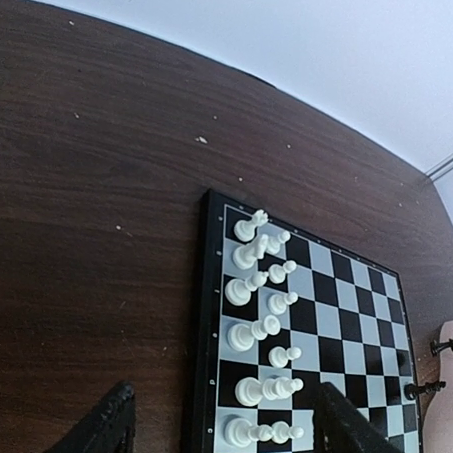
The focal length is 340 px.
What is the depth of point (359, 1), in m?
0.397
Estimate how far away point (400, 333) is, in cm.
33.6
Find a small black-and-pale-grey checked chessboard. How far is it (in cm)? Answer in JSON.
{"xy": [347, 320], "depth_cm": 29.5}
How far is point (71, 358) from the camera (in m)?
0.173
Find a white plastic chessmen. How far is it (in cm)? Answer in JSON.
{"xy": [245, 228], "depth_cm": 26.9}
